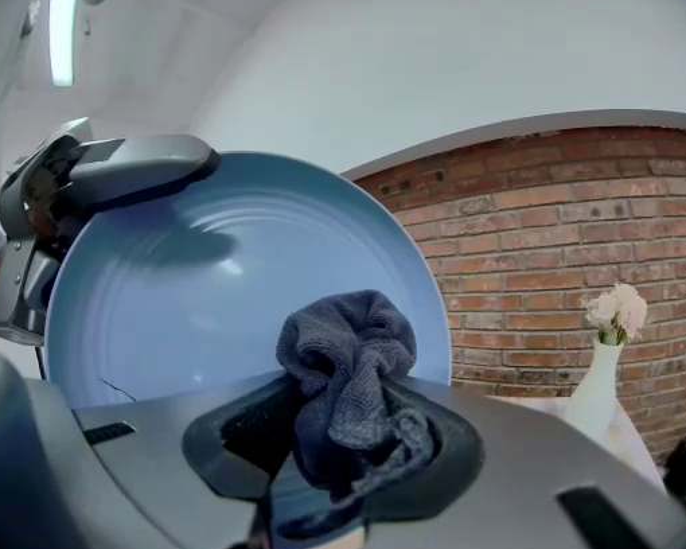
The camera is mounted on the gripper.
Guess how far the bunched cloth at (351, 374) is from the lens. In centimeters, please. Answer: 9.1 centimeters, roughly.
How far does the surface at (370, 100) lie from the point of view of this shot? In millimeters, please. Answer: Somewhere near 570 millimeters.
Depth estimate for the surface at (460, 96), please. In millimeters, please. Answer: The camera is 416 millimeters from the surface at (460, 96).
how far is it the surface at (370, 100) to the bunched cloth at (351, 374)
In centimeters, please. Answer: That's roughly 81.3 centimeters.
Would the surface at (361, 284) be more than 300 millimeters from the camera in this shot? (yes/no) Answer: No.
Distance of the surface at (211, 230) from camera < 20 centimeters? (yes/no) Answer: Yes.
